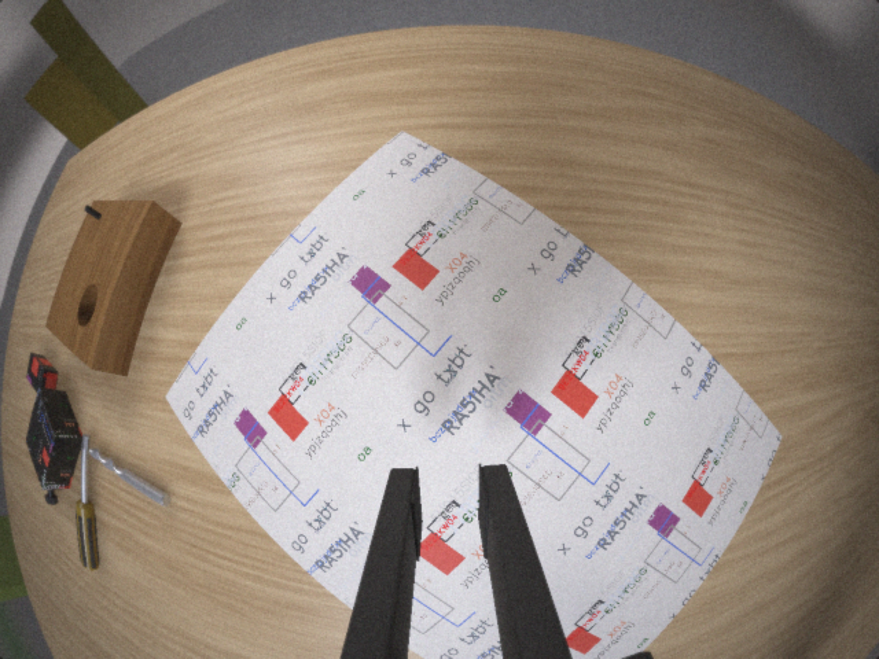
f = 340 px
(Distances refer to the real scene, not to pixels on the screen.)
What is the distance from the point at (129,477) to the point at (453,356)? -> 209 mm
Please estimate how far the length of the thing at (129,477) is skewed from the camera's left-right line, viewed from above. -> 8 deg
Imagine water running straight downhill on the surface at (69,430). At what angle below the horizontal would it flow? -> 90 deg
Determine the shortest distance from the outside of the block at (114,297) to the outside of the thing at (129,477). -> 58 mm
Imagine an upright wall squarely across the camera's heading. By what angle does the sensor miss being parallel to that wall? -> 76 deg
